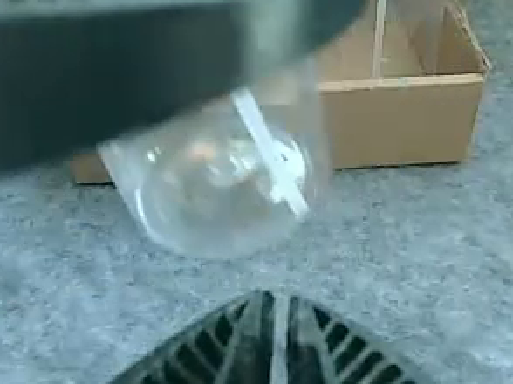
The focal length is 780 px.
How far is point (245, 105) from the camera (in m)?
0.123
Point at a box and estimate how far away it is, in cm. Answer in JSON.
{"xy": [405, 117], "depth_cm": 28.9}
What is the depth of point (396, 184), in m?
0.301
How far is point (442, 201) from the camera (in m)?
0.296
